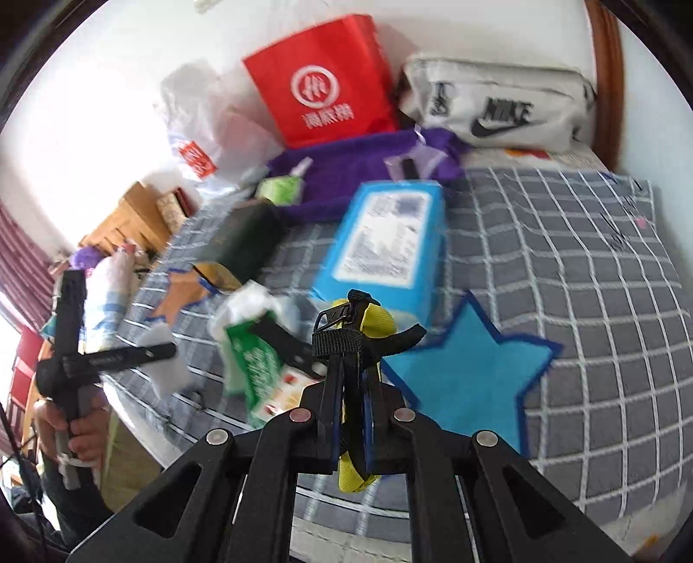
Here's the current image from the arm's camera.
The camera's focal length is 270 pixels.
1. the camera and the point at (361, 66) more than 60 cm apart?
no
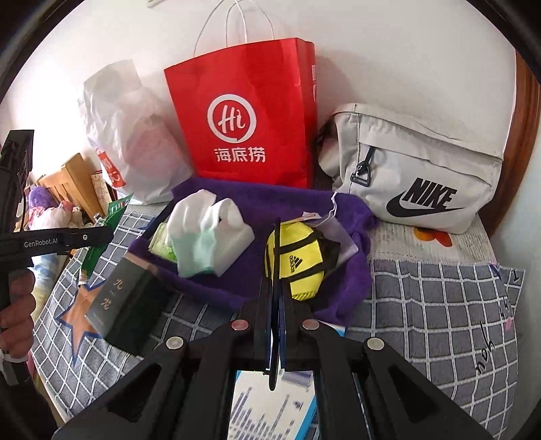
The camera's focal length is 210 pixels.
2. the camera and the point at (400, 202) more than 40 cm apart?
no
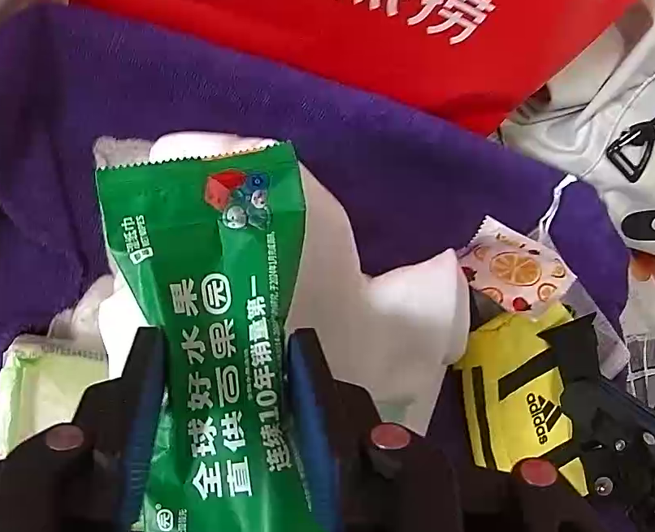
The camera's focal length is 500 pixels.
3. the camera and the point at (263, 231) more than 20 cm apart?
no
